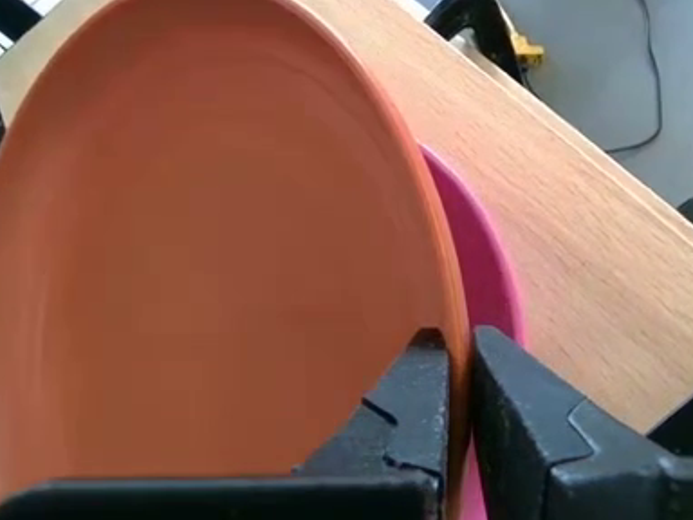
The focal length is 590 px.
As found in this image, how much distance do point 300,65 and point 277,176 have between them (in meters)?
0.03

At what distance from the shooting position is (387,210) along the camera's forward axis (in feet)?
0.41

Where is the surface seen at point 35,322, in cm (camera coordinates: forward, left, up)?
(19.6, 9.8, -2.0)

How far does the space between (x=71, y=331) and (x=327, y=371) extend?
96mm

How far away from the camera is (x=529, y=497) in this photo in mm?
66

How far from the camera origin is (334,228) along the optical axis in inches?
5.55

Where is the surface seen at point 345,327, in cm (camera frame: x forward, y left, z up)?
(14.0, 0.0, -1.6)

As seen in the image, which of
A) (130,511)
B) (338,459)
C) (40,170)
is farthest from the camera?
(40,170)

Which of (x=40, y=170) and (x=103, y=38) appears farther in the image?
(x=40, y=170)

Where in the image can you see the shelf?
(609, 271)

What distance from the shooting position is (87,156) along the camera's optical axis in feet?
0.62

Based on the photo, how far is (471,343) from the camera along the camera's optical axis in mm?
96

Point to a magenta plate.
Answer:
(480, 297)

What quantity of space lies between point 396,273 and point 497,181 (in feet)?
0.36

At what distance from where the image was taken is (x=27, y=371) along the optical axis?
0.19 meters

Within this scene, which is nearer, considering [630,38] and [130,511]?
[130,511]

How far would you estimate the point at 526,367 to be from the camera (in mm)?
84

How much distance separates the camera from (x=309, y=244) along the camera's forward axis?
148 millimetres

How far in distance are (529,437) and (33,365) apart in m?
0.17
